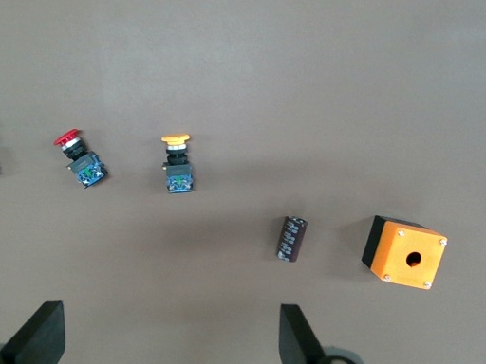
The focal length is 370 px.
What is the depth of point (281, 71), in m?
0.506
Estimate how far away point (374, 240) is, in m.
0.537
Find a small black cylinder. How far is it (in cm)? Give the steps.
Location: (293, 229)
Opposite edges: (284, 259), (297, 217)
Apparent size = √((297 − 284)² + (259 − 217)²) = 44 px
Actual size ≈ 6.4 cm
Depth = focal length × actual size ÷ apparent size = 370 × 6.4 ÷ 44 = 53.8 cm
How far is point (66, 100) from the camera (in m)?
0.513
